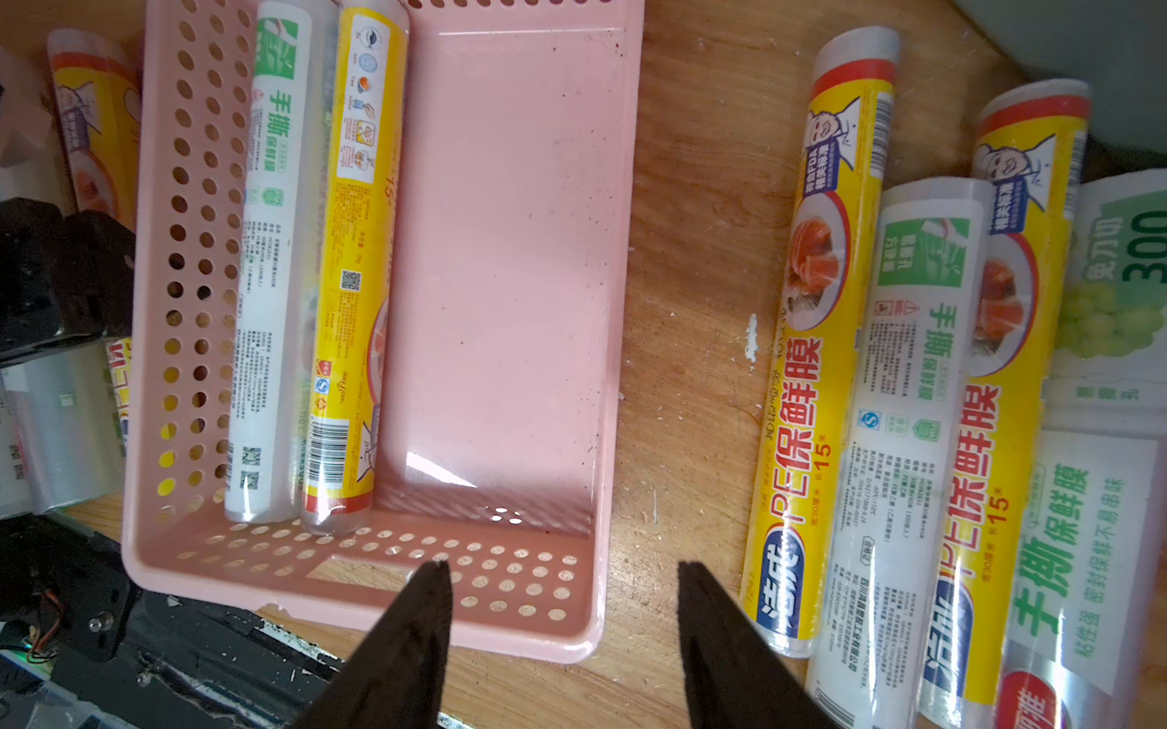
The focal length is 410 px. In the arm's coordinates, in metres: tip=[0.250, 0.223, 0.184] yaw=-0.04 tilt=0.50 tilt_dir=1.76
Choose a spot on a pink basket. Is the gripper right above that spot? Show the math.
Pink basket: pixel (524, 71)
Spot straight below the gripper: (598, 484)
Offset right in the image ≈ -0.054 m
Offset up in the image ≈ 0.229 m
Image right, in the arm's axes = (cos(yaw), sin(yaw)) = (cos(-0.04), sin(-0.04)) = (0.999, -0.040)
Image up, in the arm's axes = (-sin(yaw), cos(yaw)) = (0.040, 0.999)
Move = offset right × image right + offset up × image up = -0.054 × (0.999, -0.040) + 0.229 × (0.040, 0.999) = (-0.045, 0.231) m
Target = tip + move = (0.250, 0.223) + (-0.045, 0.231) = (0.205, 0.454) m
Length of the move = √((-0.045)² + 0.231²) = 0.235 m
Lined up (within 0.02 m)? 0.235 ≥ 0.02, so no
